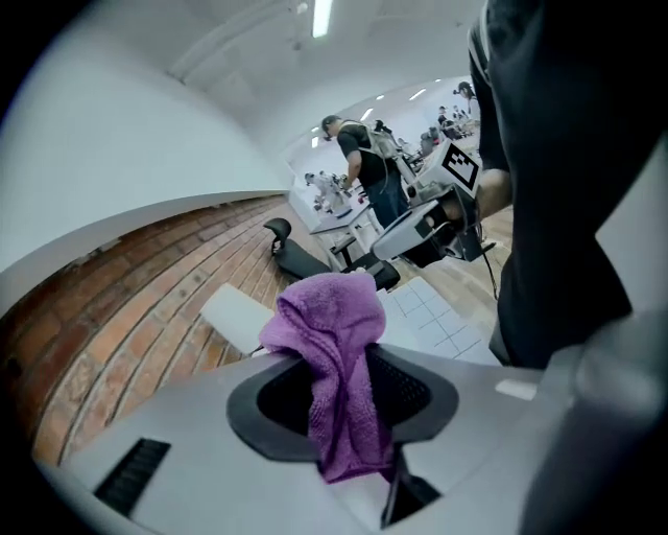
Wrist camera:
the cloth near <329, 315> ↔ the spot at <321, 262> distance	1266 millimetres
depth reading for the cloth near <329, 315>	94 millimetres
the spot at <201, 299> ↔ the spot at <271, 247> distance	655 millimetres
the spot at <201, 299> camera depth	415 millimetres
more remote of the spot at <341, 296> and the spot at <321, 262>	The spot at <321, 262>
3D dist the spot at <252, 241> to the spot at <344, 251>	806 millimetres
